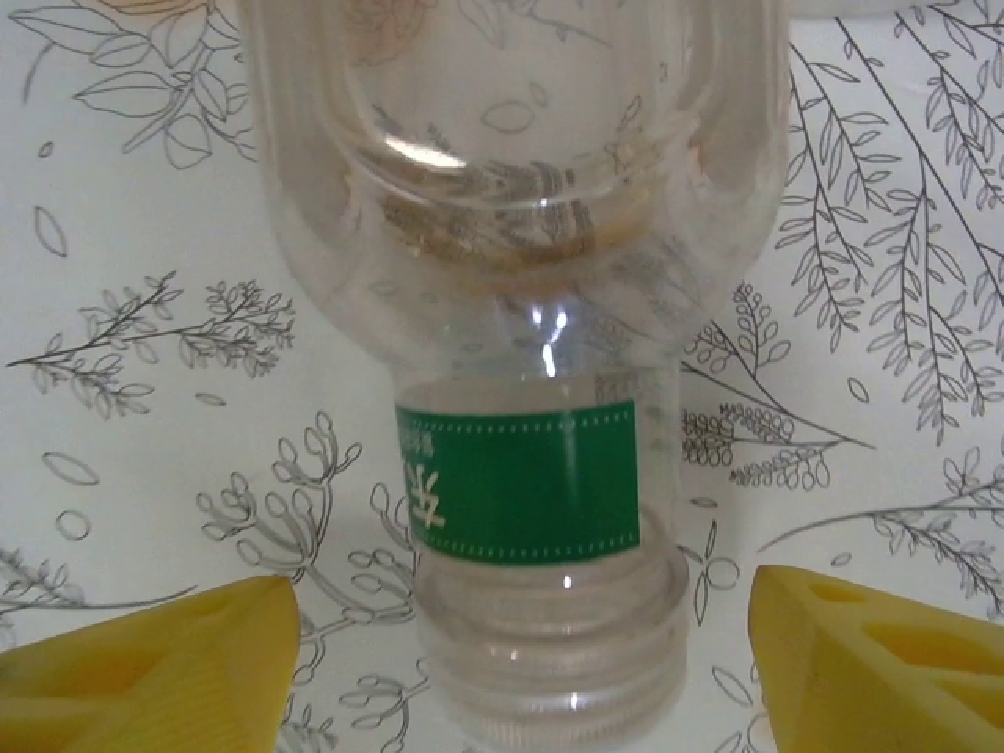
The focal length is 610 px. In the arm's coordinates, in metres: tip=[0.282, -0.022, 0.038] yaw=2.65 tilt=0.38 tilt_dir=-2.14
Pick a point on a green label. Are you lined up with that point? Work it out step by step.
Green label: pixel (518, 487)
Going straight down, the gripper lands at: (519, 601)
Error right in the image ≈ -0.001 m
Error up in the image ≈ 0.023 m
Image right, in the arm's axes = (cos(yaw), sin(yaw)) = (cos(2.65), sin(2.65)) = (-0.882, 0.472)
Image up, in the arm's axes = (-sin(yaw), cos(yaw)) = (-0.472, -0.882)
Move = error right × image right + error up × image up = -0.001 × (-0.882, 0.472) + 0.023 × (-0.472, -0.882) = (-0.010, -0.021) m
New position = tip + move = (0.282, -0.022) + (-0.010, -0.021) = (0.272, -0.043) m
Length of the move = √((-0.010)² + (-0.021)²) = 0.023 m
Lined up (within 0.02 m)? 0.023 ≥ 0.02, so no
